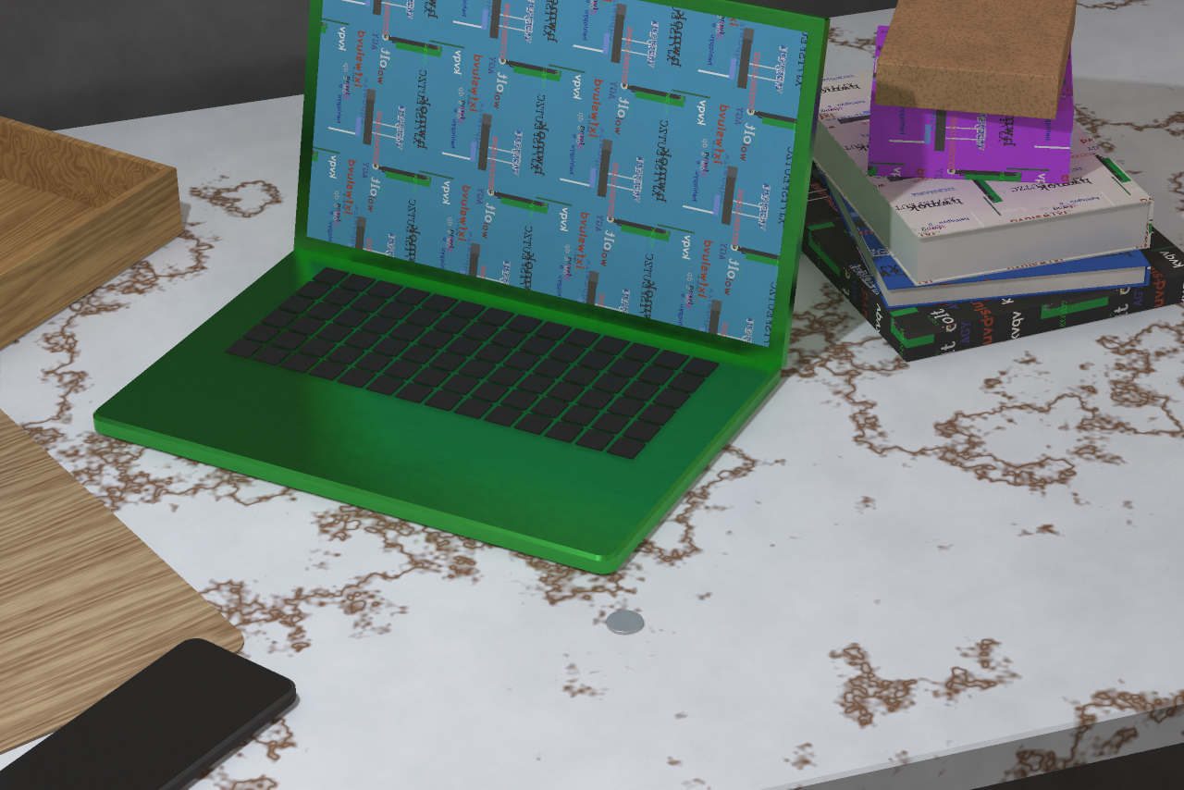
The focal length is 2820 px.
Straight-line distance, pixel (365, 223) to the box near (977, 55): 1.2ft.
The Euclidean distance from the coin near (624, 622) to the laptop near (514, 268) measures 1.1ft.
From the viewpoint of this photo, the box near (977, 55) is 5.4ft away.
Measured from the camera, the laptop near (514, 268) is 5.5ft away.
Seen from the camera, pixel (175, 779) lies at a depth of 4.3ft.
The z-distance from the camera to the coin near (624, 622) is 4.6ft.
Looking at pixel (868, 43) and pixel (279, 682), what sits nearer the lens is pixel (279, 682).
